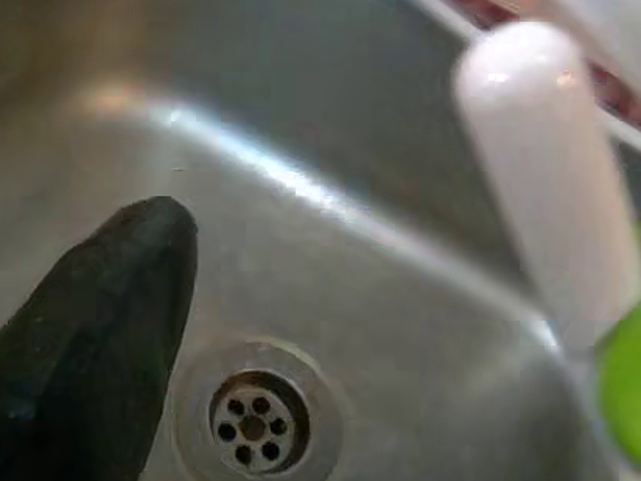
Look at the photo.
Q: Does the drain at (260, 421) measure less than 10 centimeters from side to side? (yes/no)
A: yes
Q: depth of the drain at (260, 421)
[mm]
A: Maybe 315 millimeters.
